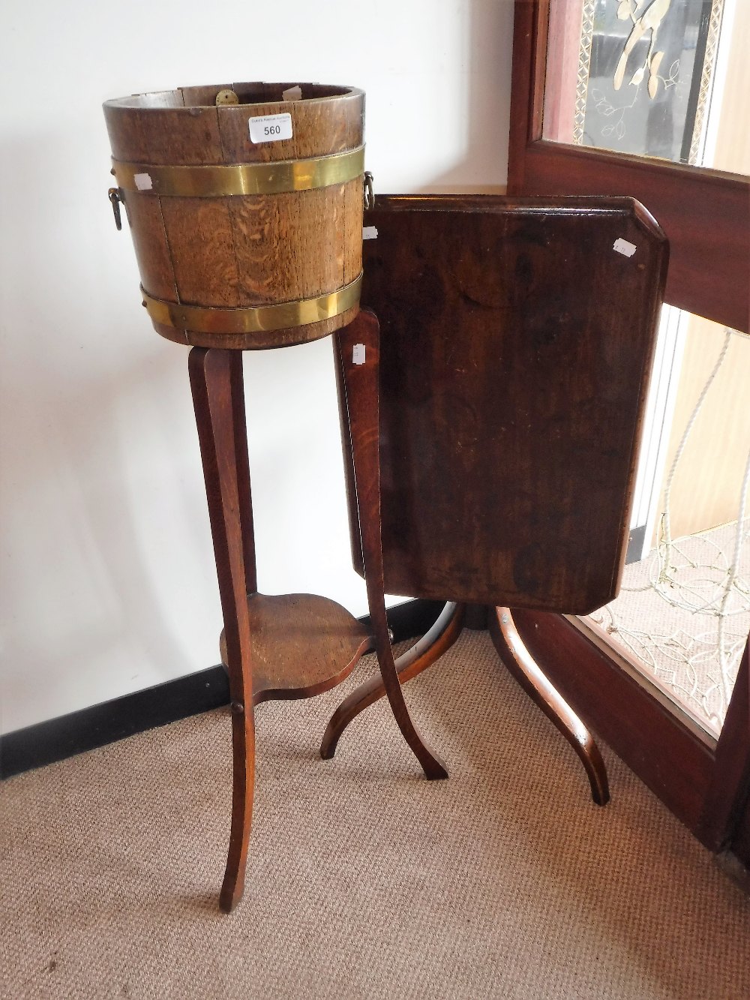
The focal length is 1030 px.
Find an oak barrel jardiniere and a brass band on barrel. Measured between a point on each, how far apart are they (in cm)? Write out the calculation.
Oak barrel jardiniere: pixel (244, 209), depth ≈ 99.3 cm
Brass band on barrel: pixel (240, 176), depth ≈ 97.8 cm
Gap in the image plane ≈ 2.7 cm
Depth gap = 99.3 − 97.8 = 1.5 cm
Distance = √(gap in the image plane² + depth gap²) = √(2.7² + 1.5²) = 3.1 cm
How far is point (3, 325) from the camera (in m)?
1.35
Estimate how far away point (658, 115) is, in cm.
134.7
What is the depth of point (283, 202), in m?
1.00
